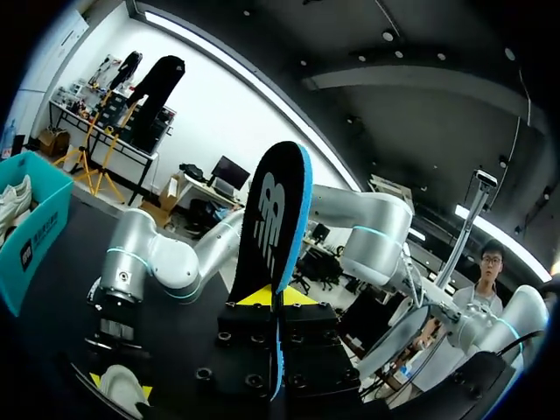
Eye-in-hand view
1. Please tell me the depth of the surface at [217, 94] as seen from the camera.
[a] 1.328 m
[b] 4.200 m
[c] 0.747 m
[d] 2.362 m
[d]
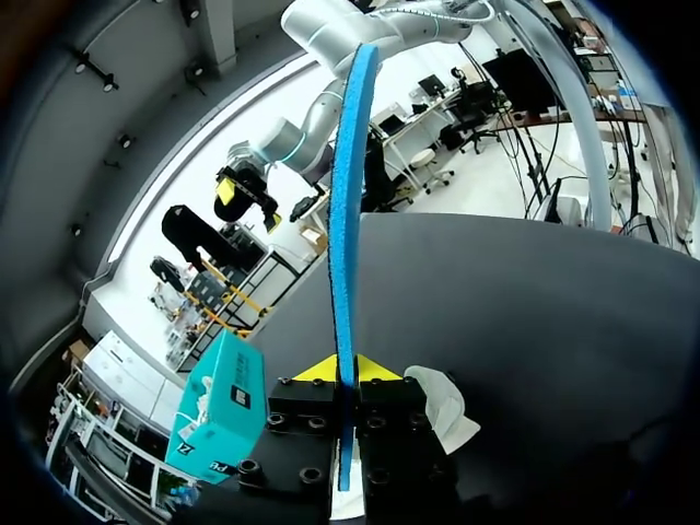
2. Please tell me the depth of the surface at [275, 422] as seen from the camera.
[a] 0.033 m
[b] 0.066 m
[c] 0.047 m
[b]
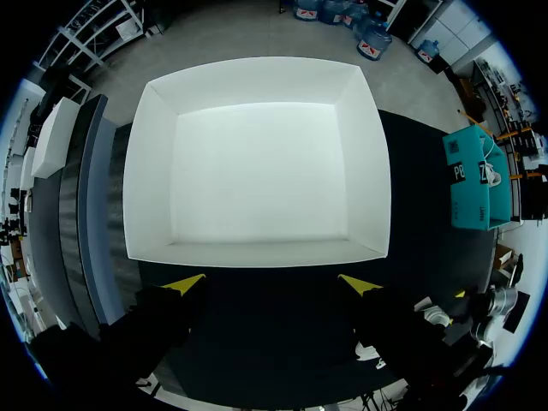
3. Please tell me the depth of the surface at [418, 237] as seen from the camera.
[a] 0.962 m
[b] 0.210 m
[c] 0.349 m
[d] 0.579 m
[c]
